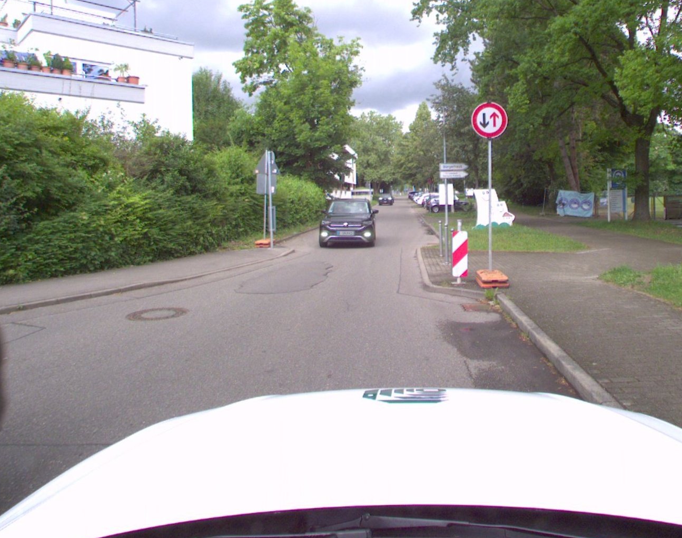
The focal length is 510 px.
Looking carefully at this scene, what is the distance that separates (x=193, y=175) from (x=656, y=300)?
11.3 metres

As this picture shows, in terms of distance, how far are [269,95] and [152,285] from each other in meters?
24.7

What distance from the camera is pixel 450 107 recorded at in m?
23.4

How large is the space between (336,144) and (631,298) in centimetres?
2900

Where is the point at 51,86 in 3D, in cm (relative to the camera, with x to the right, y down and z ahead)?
(-926, -589, 1700)

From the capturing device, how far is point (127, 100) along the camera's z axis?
1845cm

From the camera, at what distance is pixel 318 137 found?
97.9ft

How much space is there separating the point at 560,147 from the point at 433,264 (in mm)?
28582

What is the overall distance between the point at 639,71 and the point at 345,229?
10272 mm

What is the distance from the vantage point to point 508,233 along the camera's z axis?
18.2 metres

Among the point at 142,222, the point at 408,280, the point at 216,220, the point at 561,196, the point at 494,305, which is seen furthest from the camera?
the point at 561,196

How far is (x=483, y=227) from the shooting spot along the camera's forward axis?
69.5 ft

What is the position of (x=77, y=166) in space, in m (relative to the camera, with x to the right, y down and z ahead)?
(-5.65, -2.24, 11.60)

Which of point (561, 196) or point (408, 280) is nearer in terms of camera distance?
point (408, 280)

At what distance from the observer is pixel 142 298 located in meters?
8.50

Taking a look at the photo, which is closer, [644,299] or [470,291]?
[644,299]

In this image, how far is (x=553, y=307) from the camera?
6.25 metres

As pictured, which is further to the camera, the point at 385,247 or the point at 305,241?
the point at 305,241

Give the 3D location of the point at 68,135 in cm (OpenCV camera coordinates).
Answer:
(-588, -293, 1160)

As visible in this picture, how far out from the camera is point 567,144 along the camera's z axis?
122 ft

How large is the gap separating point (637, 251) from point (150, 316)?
1331cm

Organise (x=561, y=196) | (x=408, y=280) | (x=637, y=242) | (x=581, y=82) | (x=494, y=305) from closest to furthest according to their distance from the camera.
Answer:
(x=494, y=305), (x=408, y=280), (x=637, y=242), (x=581, y=82), (x=561, y=196)

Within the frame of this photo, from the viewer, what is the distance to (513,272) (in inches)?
377
